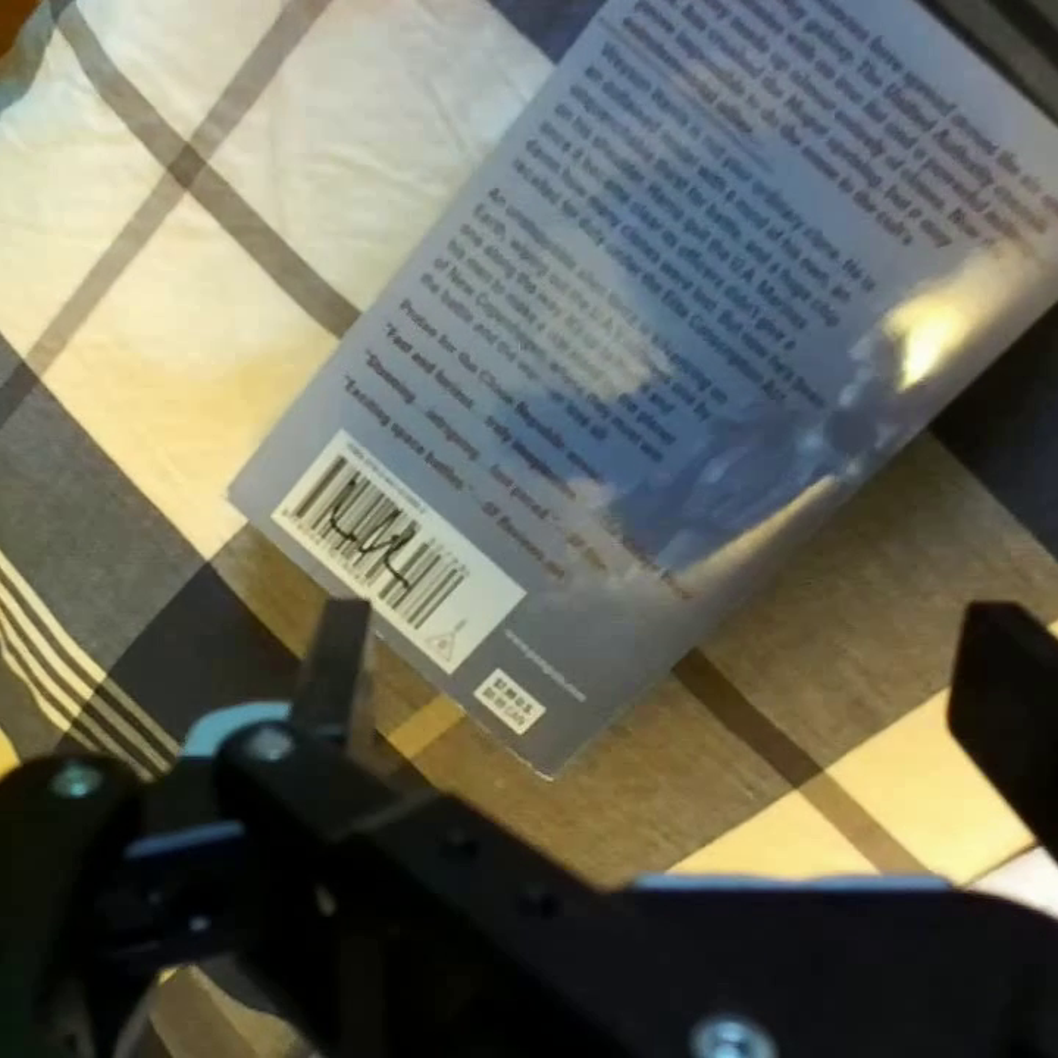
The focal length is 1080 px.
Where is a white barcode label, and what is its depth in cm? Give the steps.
Position in the image: (351, 512)
Edges: (306, 473), (488, 633)
Span in pixels = √((488 − 306)² + (633 − 473)²) = 242 px
True span ≈ 5.7 cm
Depth = focal length × true span ÷ span in pixels = 1080 × 5.7 ÷ 242 = 25.4 cm
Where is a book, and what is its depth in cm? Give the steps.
Position in the image: (776, 215)
Edges: (479, 168), (845, 494)
Span in pixels = √((845 − 479)² + (494 − 168)²) = 490 px
True span ≈ 10.4 cm
Depth = focal length × true span ÷ span in pixels = 1080 × 10.4 ÷ 490 = 22.9 cm
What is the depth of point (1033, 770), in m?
0.138
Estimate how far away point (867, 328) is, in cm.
21.7
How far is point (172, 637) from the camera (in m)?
0.318
